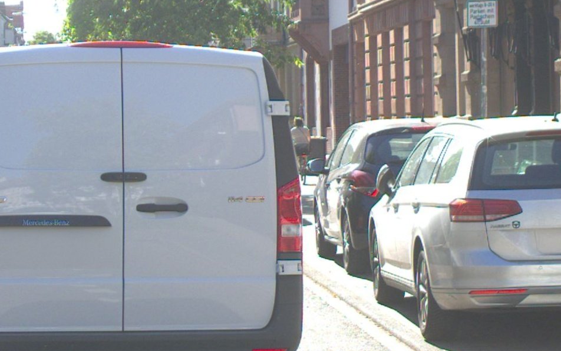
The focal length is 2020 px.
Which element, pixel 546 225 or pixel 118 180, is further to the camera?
pixel 546 225

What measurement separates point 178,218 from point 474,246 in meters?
3.89

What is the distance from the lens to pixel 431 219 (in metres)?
14.0

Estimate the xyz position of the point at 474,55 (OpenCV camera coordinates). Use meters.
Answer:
(3.66, -2.25, 38.44)

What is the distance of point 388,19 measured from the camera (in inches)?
1850

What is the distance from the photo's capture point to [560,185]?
1278 cm

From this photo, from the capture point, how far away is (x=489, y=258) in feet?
41.9

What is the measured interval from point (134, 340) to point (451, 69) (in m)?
32.1

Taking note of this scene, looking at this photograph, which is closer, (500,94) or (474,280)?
(474,280)

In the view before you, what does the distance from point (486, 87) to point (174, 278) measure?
26.9m

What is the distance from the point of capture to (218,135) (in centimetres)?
959

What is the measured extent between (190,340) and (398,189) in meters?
6.30

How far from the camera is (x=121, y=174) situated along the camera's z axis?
9479 mm

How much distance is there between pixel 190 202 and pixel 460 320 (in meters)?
4.32

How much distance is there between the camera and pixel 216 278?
9536 mm

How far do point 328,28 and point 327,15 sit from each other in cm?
37

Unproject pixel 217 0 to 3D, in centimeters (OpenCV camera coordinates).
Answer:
(-137, -375, 4356)

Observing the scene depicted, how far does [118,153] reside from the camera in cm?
948

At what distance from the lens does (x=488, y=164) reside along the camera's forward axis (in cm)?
1306

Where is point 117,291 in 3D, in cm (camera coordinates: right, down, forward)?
(-76, 54, 947)

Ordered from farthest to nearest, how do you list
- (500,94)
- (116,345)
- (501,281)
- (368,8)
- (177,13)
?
(368,8) → (177,13) → (500,94) → (501,281) → (116,345)

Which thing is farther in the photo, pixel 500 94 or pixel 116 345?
pixel 500 94

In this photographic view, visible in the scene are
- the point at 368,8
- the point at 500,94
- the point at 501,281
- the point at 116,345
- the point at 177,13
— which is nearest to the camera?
the point at 116,345
